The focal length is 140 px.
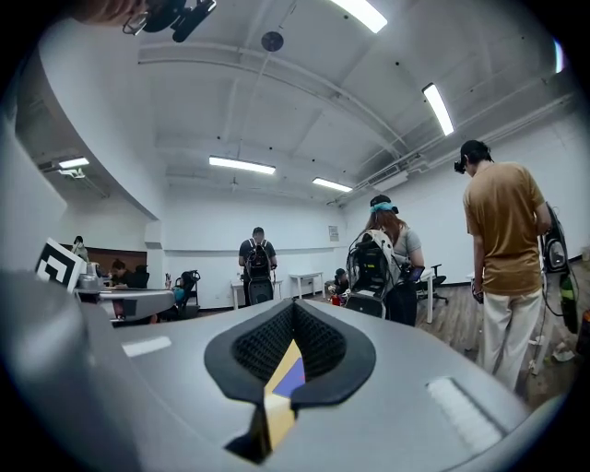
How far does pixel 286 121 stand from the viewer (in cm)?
553.0

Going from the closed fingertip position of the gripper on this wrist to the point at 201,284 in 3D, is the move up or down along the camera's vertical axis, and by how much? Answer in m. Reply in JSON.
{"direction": "down", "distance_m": 3.201}

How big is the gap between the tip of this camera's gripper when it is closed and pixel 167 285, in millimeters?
6512

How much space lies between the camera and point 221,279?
26.817ft

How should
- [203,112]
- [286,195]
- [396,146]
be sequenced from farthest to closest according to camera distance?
[286,195]
[396,146]
[203,112]

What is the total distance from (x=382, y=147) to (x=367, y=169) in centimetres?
201.0

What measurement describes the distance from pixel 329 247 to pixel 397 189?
7.283 m

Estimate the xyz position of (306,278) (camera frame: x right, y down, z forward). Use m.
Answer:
(1.073, 3.726, 10.805)

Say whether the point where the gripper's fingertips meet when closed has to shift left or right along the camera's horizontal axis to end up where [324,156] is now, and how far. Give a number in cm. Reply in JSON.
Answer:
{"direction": "right", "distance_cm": 193.7}

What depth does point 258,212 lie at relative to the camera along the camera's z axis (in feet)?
32.778

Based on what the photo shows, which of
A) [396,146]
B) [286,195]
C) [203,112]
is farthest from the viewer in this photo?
[286,195]

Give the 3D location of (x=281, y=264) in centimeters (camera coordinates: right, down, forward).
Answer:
(-81.2, 236.2, 1009.4)

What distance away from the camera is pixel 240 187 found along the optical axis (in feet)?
30.162

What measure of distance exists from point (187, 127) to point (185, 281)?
6699mm

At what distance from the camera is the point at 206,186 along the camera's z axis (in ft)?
28.067

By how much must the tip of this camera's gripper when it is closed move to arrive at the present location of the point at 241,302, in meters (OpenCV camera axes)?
(-3.231, 4.420, 7.959)

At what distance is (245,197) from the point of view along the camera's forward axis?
972.0 centimetres

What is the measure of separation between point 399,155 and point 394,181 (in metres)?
1.747

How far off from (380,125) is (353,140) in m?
1.646

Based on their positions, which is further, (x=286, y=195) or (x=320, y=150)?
(x=286, y=195)

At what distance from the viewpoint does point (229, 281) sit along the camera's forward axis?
833.5 centimetres

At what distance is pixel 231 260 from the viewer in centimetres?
868.3

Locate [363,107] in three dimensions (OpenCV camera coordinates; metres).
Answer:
(3.012, -5.283, 4.514)

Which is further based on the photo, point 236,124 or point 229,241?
point 229,241

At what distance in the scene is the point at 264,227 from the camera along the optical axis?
32.720ft

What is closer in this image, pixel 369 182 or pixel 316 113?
pixel 316 113

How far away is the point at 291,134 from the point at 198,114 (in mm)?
4384
